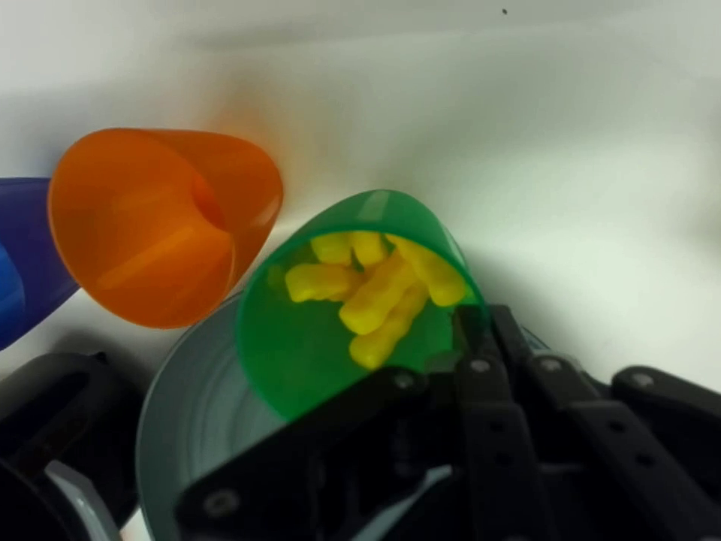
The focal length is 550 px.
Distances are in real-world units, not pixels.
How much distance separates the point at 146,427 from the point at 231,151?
0.540 feet

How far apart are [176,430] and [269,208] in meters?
0.15

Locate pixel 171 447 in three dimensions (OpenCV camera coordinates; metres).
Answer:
(-0.108, 0.101, 0.319)

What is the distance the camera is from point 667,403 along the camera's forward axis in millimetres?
110

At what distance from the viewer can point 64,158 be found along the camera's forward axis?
20.4 cm

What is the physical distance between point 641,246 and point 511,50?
0.10 metres

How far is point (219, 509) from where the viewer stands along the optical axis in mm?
85

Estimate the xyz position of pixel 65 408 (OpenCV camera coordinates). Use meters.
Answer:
(-0.159, 0.075, 0.303)

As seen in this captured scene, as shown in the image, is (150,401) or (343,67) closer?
(343,67)

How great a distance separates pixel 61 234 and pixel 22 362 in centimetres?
20.1

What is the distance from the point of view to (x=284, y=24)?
0.25 meters

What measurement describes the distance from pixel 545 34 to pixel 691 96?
6.4cm

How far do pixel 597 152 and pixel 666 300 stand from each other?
0.08 m

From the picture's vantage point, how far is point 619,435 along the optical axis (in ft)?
0.31

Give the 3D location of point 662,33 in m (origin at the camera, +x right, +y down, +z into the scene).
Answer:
(0.119, -0.093, 0.212)

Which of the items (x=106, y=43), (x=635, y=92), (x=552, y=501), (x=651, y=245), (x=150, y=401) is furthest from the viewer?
(x=150, y=401)

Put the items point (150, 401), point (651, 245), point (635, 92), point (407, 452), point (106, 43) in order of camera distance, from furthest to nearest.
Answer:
1. point (150, 401)
2. point (106, 43)
3. point (651, 245)
4. point (635, 92)
5. point (407, 452)

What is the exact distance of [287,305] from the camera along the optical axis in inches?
7.50

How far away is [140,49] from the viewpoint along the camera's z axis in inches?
10.60

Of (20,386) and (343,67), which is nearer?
(343,67)

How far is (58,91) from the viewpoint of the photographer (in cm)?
28.9

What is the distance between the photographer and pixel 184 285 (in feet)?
0.80

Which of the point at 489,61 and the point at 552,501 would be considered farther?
the point at 489,61
